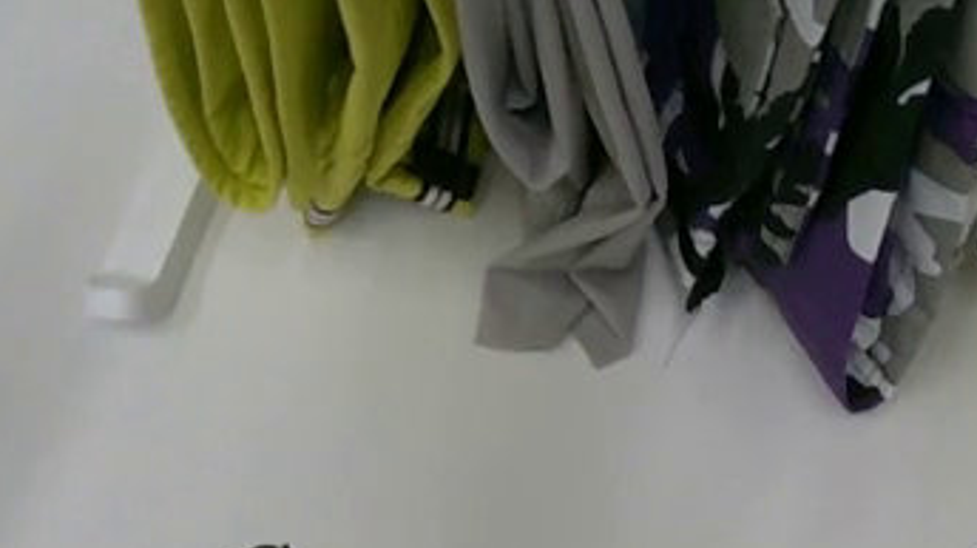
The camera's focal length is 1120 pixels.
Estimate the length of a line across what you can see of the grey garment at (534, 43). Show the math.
Real span ≈ 5.6 cm
Opposite edges: (463, 43), (636, 45)
Span in pixels = √((636 − 463)² + (45 − 43)²) = 173 px
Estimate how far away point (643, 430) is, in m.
0.489
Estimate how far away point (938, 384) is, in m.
0.494
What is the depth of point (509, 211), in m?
0.543
